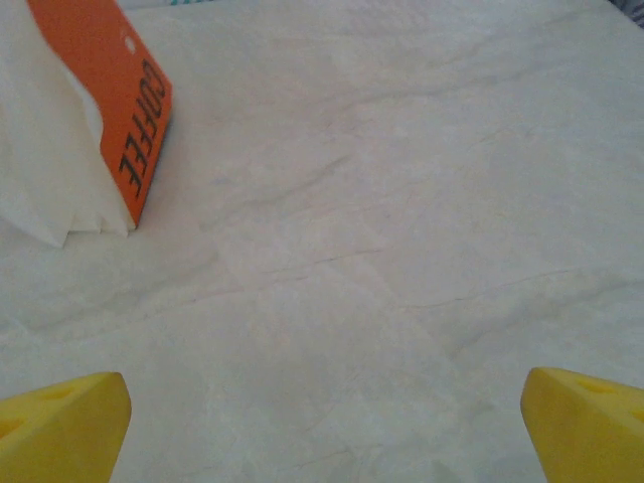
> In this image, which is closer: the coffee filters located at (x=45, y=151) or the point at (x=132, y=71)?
The coffee filters located at (x=45, y=151)
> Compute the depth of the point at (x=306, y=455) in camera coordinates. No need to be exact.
144 mm
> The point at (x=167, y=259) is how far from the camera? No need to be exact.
201 mm
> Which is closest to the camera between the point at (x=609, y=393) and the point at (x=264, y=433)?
The point at (x=609, y=393)
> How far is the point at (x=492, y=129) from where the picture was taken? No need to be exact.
244 mm
